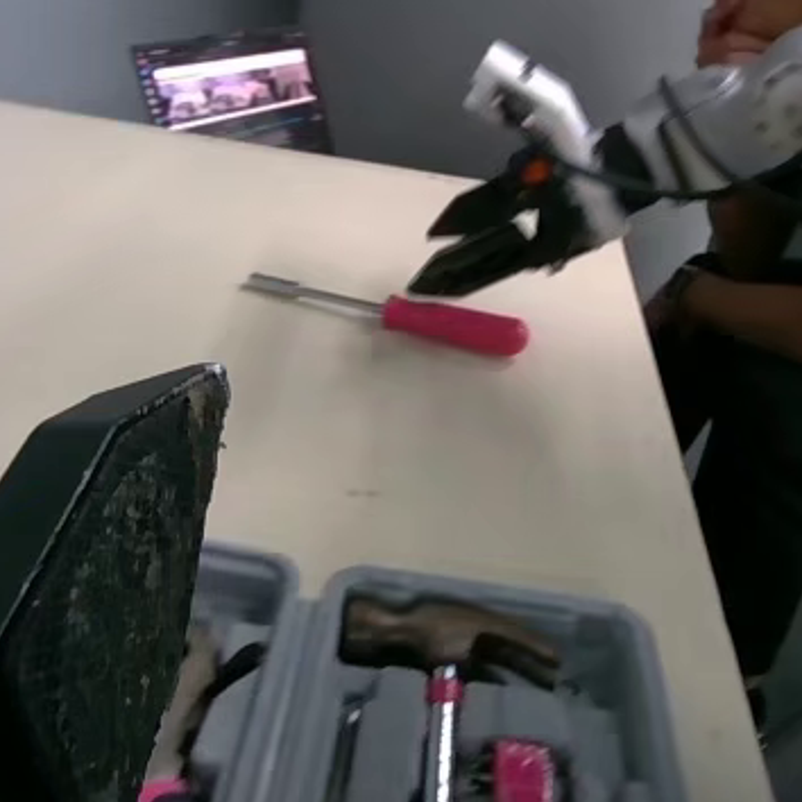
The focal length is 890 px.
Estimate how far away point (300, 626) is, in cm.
29.1
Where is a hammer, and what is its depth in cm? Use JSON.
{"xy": [440, 637], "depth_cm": 29.3}
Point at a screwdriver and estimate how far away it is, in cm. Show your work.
Position in the image: (476, 331)
Edges: (243, 284), (527, 341)
Size in pixels = sqrt((527 - 243)^2 + (341 - 284)^2) = 290 px
True size: about 17.3 cm
Depth = focal length * true size / size in pixels = 890 * 17.3 / 290 = 53.1 cm
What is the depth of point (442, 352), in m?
0.496
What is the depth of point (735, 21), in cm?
88.5
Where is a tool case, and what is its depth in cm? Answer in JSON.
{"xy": [270, 757], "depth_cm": 24.8}
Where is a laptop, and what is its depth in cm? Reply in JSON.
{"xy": [245, 84], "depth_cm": 107.6}
